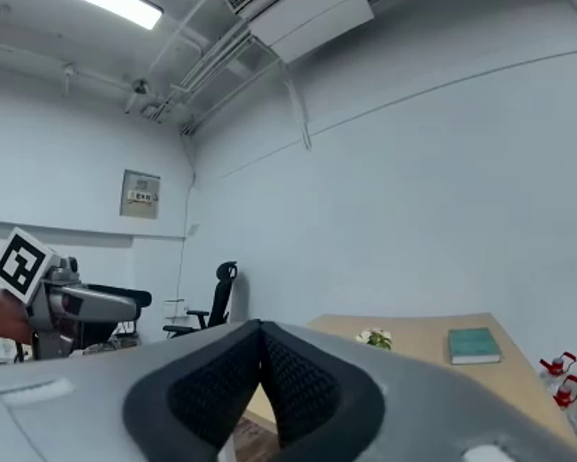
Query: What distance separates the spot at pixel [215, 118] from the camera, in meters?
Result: 2.42
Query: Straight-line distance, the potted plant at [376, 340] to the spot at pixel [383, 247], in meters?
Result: 0.77
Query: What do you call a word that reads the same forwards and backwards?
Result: A palindrome.
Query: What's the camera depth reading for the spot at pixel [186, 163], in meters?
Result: 2.54
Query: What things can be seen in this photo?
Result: A wooden table with a teal book and some white flowers, a black office chair, a robot arm with a black-and-white marker, red-topped bottles, a wall panel, and pipes and a light on the ceiling.
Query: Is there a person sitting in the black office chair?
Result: No, it's empty.
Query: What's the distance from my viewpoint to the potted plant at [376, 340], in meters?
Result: 0.61
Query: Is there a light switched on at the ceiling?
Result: Yes, it's on.
